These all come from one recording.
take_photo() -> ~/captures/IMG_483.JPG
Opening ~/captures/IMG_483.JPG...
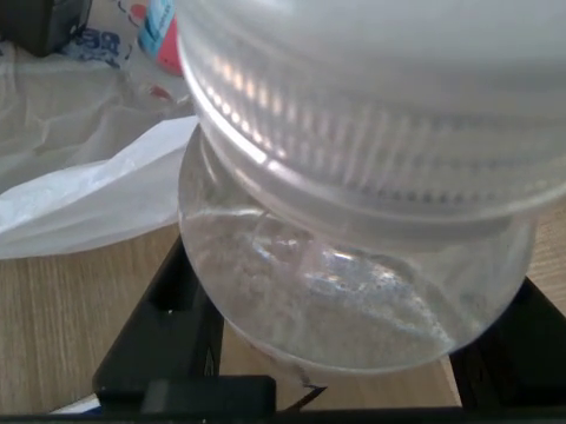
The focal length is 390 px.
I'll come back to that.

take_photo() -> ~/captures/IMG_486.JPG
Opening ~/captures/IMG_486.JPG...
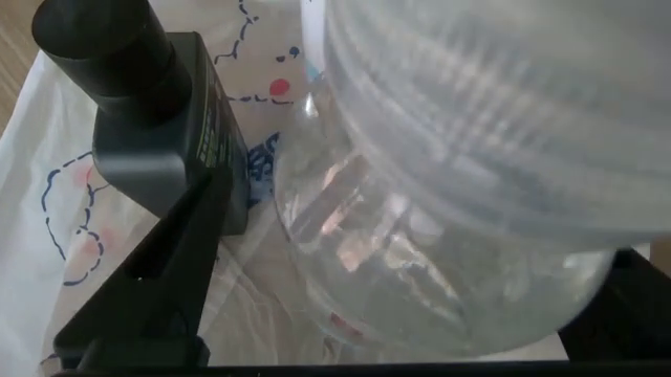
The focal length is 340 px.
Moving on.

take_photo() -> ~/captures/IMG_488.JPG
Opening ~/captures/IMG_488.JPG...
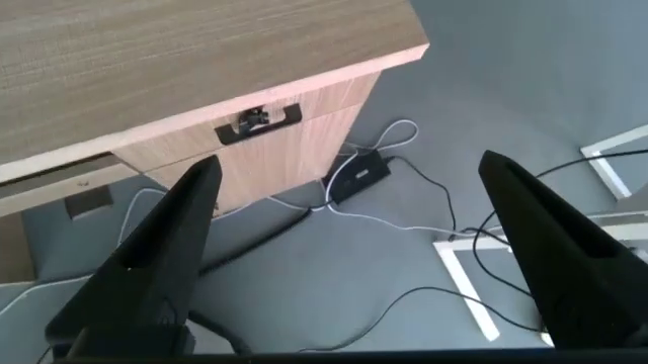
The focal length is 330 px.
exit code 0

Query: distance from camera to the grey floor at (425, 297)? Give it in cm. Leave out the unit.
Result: 104.7
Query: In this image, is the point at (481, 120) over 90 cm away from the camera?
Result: yes
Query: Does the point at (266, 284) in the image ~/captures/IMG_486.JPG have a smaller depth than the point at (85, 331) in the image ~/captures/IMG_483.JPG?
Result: yes
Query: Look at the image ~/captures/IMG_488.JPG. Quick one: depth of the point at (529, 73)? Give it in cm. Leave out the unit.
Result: 127.7
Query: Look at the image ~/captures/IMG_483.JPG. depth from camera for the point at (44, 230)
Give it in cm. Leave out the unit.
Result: 22.2
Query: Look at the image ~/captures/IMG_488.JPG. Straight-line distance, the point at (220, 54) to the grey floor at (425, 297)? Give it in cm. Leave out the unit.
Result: 97.3
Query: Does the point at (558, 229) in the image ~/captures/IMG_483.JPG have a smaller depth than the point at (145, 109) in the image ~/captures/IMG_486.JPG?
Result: no
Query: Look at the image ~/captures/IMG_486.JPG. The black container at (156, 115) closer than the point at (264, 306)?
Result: yes
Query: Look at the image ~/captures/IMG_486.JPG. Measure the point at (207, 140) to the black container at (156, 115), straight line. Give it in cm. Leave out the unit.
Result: 2.0
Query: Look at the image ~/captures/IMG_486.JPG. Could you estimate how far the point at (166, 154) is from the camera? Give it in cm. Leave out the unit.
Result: 11.2
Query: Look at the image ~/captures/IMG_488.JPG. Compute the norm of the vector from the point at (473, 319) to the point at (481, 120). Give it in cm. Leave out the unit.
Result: 68.9
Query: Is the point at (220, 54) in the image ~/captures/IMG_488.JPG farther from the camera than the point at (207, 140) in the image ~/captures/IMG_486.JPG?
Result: yes
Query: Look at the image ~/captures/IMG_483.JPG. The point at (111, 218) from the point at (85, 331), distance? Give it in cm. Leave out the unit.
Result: 7.1
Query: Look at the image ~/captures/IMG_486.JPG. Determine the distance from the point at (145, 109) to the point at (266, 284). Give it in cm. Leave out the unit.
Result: 11.1
